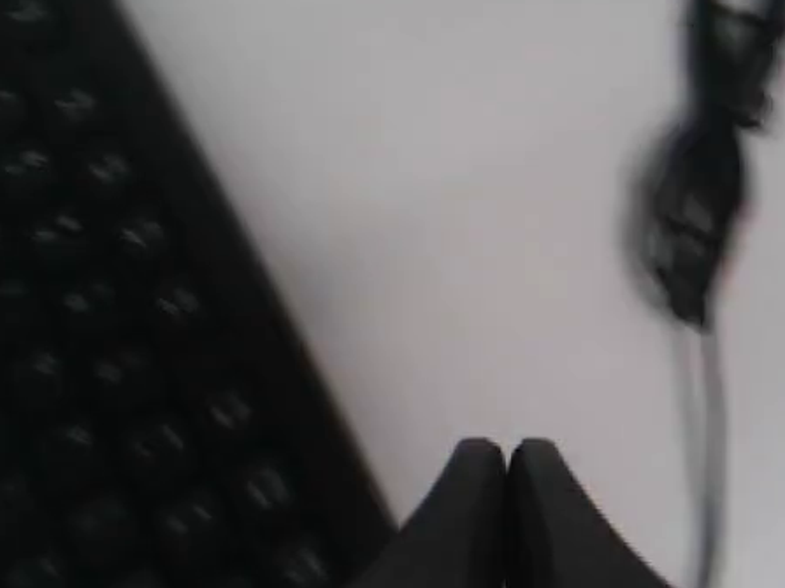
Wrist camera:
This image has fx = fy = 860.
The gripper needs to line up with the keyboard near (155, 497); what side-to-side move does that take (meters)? Left: 0.079 m
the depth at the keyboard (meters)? 0.201 m
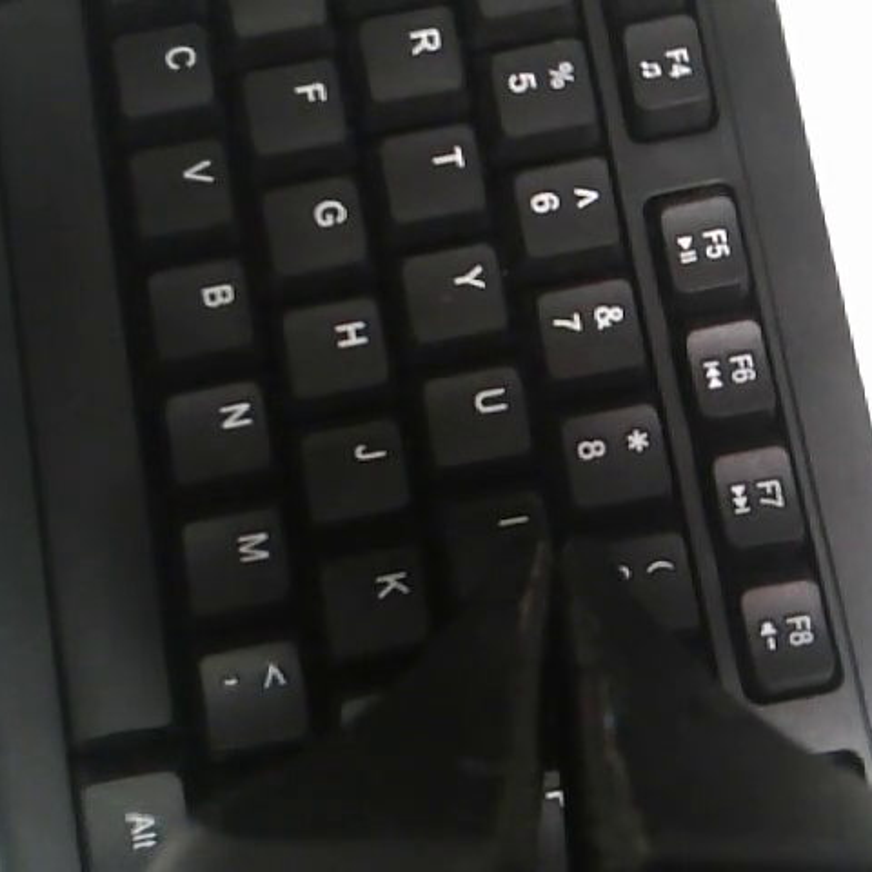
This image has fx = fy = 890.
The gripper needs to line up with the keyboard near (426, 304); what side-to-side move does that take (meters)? Left: 0.019 m
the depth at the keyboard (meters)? 0.133 m
